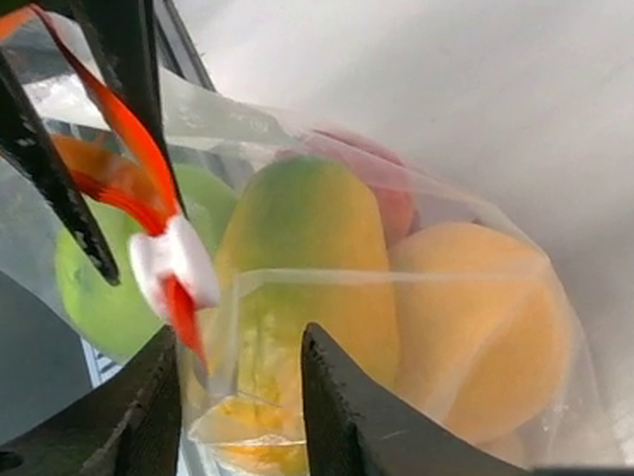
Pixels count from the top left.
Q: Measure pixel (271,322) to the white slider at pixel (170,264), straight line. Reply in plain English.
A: From pixel (271,322) to the white slider at pixel (170,264) it is 5.2 centimeters.
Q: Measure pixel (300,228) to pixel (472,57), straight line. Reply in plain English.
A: From pixel (300,228) to pixel (472,57) it is 20.4 centimeters.
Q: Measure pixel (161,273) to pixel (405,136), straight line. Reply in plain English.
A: From pixel (161,273) to pixel (405,136) it is 24.1 centimeters.
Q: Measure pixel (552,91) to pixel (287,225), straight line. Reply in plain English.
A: From pixel (552,91) to pixel (287,225) it is 19.3 centimeters.
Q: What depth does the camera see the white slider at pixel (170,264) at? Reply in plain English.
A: The z-distance from the camera to the white slider at pixel (170,264) is 16.8 centimeters.
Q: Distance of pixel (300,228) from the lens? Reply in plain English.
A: In this image, the depth of pixel (300,228) is roughly 22.7 centimeters.
